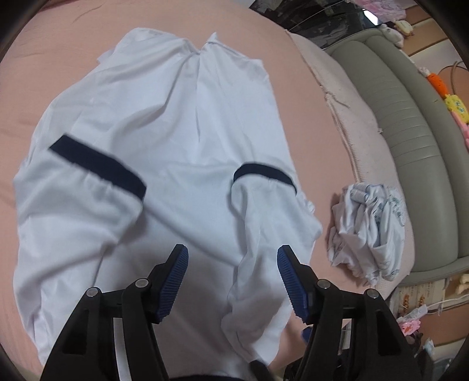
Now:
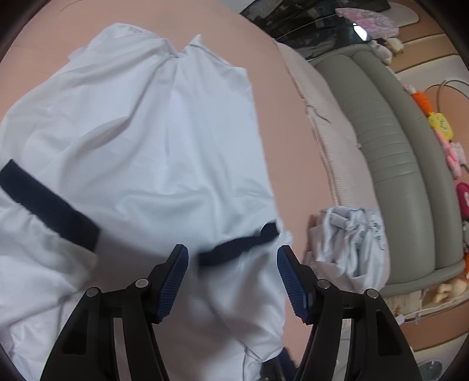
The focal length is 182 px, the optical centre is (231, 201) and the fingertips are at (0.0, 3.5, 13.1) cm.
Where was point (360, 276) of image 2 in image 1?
[381, 246]
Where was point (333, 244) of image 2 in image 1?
[354, 218]
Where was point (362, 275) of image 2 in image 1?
[383, 245]
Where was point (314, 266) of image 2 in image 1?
[338, 240]
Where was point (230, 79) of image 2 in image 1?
[248, 70]
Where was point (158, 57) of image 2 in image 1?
[181, 55]
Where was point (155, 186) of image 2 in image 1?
[190, 158]
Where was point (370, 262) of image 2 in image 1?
[390, 233]
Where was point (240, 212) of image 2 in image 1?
[266, 183]
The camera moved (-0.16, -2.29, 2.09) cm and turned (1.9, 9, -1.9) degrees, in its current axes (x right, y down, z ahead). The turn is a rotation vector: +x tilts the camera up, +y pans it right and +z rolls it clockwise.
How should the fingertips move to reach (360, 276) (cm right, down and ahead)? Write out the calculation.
Match in image 1: (381, 246)
Lens distortion: too large to triangulate
Depth by eye ≈ 16.0 cm
Right of the camera ≈ 15.1 cm
Down from the camera ≈ 8.7 cm
From the fingertips = (right, down, depth) - fingertips = (15.1, 8.7, 16.0) - (0.0, 3.5, 13.1) = (15.1, 5.2, 2.9) cm
Between the fingers? no
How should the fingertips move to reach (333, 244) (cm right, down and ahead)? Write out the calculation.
Match in image 1: (354, 218)
Lens distortion: too large to triangulate
Depth by eye ≈ 22.5 cm
Right of the camera ≈ 14.5 cm
Down from the camera ≈ 6.0 cm
From the fingertips = (right, down, depth) - fingertips = (14.5, 6.0, 22.5) - (0.0, 3.5, 13.1) = (14.5, 2.5, 9.4) cm
Between the fingers? no
